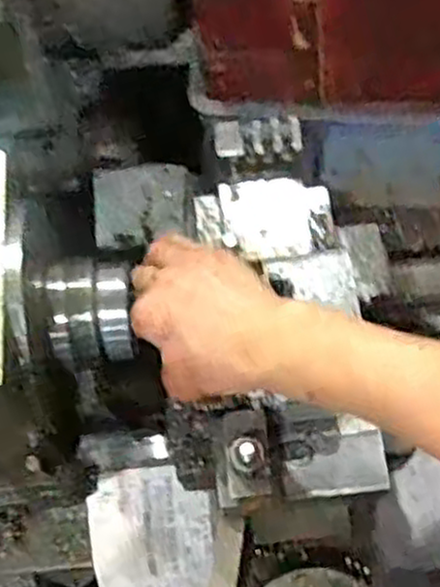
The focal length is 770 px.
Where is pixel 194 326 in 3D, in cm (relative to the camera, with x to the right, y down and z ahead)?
(-1.4, 1.9, 42.5)

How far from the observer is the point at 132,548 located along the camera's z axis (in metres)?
0.666

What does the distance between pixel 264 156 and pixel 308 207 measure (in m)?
0.053

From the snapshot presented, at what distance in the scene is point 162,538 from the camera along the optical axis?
663mm

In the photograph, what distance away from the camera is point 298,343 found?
39.0 centimetres

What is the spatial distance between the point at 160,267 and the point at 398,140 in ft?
1.170

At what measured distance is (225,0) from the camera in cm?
63.9

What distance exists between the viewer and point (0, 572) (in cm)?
68.7

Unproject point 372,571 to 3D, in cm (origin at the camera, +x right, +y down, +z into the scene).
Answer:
(10.6, 19.4, 51.4)

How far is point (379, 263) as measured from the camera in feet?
2.051

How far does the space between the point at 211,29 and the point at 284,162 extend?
12.7cm

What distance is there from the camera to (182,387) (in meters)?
0.446

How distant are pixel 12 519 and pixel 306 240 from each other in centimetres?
36.2

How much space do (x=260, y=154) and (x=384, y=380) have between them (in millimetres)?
316

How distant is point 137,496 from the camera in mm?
662

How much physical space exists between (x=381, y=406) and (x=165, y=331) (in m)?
0.136

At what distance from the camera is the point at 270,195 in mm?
639

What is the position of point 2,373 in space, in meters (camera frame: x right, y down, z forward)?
(-0.119, 0.045, 0.427)
